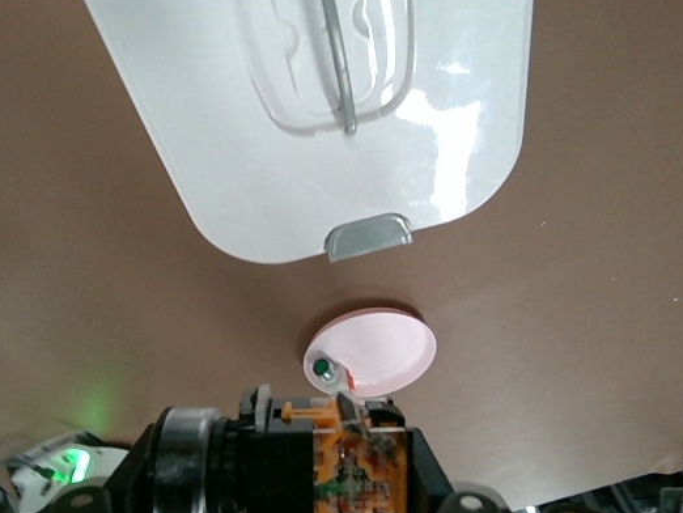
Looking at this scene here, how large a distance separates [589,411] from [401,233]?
719 mm

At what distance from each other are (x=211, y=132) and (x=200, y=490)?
9.16 inches

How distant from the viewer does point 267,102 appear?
0.30 metres

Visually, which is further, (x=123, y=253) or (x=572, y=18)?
(x=123, y=253)

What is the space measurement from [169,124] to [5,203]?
29.0cm

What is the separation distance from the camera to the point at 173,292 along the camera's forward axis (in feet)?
1.91

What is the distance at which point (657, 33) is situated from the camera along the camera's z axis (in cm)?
47.5

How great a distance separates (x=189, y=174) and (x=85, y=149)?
0.655 ft

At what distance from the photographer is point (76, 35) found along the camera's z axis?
0.40 meters

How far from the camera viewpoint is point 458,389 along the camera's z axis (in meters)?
0.80

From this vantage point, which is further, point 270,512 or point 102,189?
point 102,189

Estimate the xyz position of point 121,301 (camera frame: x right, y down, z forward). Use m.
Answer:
(-0.258, 0.053, 0.579)

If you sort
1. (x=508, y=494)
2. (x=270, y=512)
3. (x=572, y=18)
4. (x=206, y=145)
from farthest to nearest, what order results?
(x=508, y=494), (x=572, y=18), (x=206, y=145), (x=270, y=512)

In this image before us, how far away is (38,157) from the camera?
457 millimetres

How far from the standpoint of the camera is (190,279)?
0.57 m

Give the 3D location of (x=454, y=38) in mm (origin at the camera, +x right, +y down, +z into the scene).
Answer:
(65, -126, 299)

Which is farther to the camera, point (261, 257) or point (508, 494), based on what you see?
point (508, 494)

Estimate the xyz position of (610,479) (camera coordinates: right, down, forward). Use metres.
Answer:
(0.585, 0.486, 1.111)

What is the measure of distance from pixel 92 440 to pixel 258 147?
2.099 feet

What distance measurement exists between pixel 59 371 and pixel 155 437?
60.5cm

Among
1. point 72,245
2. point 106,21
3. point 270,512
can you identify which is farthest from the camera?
point 72,245

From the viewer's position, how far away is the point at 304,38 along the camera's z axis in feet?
0.93

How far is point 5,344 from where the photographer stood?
23.42 inches
